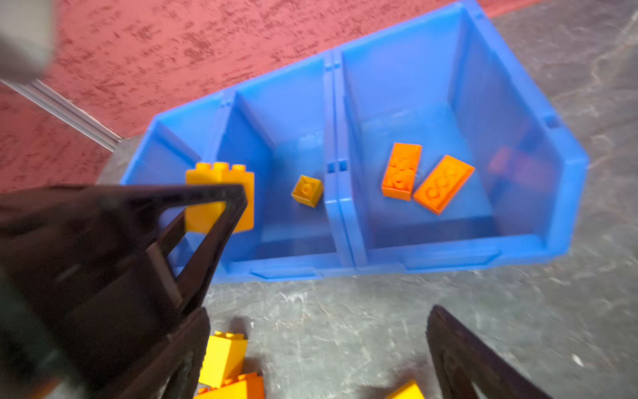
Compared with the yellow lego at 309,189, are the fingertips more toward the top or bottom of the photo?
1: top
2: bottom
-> 2
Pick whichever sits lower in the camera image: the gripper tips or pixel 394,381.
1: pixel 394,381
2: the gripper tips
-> 1
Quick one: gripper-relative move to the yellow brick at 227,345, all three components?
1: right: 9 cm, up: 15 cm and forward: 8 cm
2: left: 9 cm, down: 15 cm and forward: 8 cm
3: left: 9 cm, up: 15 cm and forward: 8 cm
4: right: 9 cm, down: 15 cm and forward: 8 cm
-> 2
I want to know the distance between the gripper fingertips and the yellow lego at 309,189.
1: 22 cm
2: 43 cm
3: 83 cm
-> 1
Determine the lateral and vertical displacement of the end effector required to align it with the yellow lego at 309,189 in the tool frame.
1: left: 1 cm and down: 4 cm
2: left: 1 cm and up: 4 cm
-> 1
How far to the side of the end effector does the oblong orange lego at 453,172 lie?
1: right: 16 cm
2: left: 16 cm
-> 1
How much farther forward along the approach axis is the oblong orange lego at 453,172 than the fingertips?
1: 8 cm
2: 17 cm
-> 2
